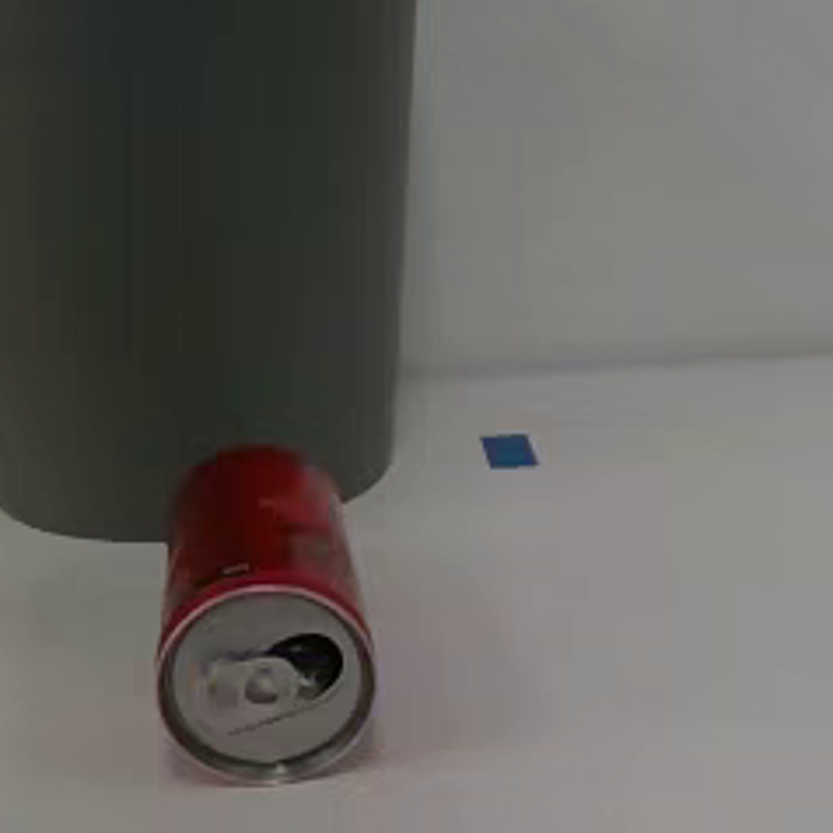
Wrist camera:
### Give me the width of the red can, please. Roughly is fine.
Approximately 5 centimeters.

